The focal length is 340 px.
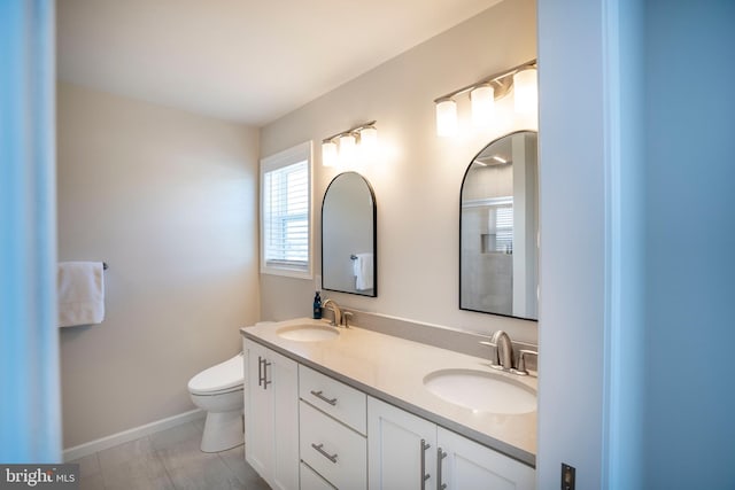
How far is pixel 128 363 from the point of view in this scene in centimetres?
243

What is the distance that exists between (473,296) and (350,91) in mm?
1494

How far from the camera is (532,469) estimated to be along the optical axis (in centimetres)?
85

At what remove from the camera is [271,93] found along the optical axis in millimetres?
2387

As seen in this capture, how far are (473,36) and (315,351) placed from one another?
5.37 feet

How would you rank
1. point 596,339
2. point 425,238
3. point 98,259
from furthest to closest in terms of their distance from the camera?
point 98,259
point 425,238
point 596,339

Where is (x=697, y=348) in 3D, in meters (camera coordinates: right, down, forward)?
(0.69, 0.21, 0.71)

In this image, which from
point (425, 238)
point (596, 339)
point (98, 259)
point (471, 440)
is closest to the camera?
point (596, 339)

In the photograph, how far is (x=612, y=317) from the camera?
657mm

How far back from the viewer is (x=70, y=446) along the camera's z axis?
7.23 ft

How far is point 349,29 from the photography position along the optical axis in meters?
1.68

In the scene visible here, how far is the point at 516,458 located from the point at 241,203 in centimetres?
274

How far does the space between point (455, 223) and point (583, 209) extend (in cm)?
96

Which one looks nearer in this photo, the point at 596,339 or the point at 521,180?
the point at 596,339

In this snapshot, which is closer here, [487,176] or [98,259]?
[487,176]

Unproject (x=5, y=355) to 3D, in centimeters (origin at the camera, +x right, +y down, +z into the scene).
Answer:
(-28, 9, 26)

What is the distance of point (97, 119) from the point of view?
2.31m

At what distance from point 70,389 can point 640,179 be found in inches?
123

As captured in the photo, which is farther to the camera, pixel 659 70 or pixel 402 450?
pixel 402 450

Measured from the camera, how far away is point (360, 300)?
2.12 meters

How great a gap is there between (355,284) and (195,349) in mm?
1532

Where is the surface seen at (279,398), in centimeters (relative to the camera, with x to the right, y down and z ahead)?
(-45, 79, 174)

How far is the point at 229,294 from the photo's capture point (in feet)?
9.54
